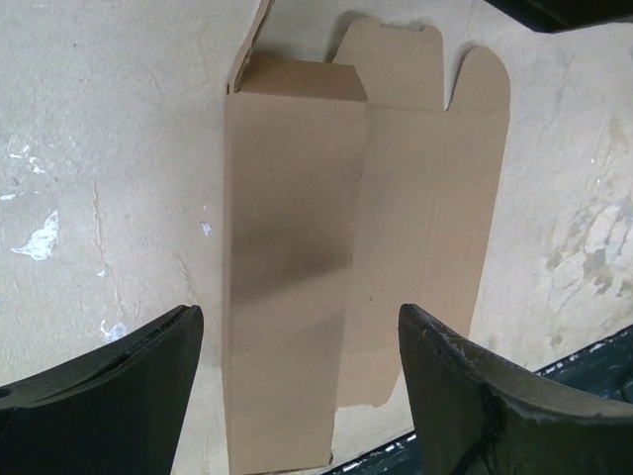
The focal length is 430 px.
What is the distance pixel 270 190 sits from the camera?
16.0 centimetres

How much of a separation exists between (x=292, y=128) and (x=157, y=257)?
5.43 inches

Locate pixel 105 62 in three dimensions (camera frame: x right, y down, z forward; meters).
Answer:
(-0.106, -0.088, 0.213)

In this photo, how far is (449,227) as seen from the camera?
303 millimetres

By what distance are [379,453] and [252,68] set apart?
316mm

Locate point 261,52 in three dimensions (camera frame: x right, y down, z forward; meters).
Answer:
(-0.030, -0.101, 0.233)

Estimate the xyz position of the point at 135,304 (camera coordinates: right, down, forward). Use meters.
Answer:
(-0.108, 0.040, 0.254)

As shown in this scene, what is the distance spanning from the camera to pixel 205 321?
27.1 cm

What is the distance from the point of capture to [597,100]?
30.8 cm

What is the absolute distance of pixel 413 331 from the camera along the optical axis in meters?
0.13

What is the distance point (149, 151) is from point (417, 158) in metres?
0.16

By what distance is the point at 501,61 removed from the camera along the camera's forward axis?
10.87 inches

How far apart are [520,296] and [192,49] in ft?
0.98

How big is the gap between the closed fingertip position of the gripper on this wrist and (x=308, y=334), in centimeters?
3.8

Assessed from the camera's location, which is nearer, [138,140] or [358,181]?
[358,181]

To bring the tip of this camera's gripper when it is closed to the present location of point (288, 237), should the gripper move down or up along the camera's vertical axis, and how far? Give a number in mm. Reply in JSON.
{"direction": "up", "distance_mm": 26}

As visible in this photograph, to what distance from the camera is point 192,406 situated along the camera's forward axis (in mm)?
286

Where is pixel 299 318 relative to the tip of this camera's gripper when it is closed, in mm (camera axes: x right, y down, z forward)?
(-1, 8, 31)

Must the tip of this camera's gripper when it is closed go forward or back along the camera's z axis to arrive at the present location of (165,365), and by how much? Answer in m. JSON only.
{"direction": "back", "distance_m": 0.036}

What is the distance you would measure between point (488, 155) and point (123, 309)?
0.26m

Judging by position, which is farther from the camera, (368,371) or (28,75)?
(368,371)

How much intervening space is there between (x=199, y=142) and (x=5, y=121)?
9.2 cm

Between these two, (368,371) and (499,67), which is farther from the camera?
(368,371)

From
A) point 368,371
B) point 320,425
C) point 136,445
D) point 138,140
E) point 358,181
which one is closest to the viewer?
point 136,445

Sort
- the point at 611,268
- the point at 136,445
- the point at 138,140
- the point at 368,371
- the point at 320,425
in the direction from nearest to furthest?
the point at 136,445 → the point at 320,425 → the point at 138,140 → the point at 368,371 → the point at 611,268

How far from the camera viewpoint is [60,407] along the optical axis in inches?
2.64

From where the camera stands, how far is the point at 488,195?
0.30 meters
